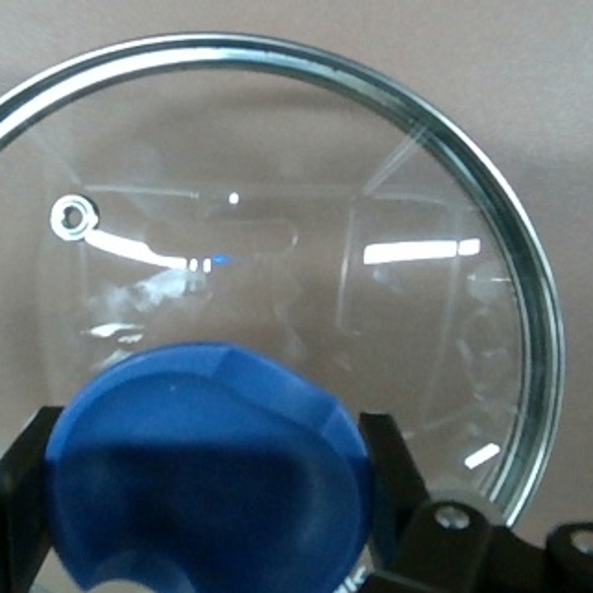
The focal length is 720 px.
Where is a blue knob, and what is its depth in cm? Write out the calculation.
Pixel: (207, 477)
Edge pixels: (58, 423), (359, 552)
Apparent size = √((359 − 58)² + (552 − 423)²) = 327 px
Real size ≈ 6.1 cm
Distance from the camera = focal length × real size ÷ apparent size = 720 × 6.1 ÷ 327 = 13.4 cm
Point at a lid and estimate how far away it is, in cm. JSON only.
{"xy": [241, 191], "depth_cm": 25.7}
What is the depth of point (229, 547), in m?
0.136
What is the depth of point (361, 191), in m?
0.260
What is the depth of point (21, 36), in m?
0.246
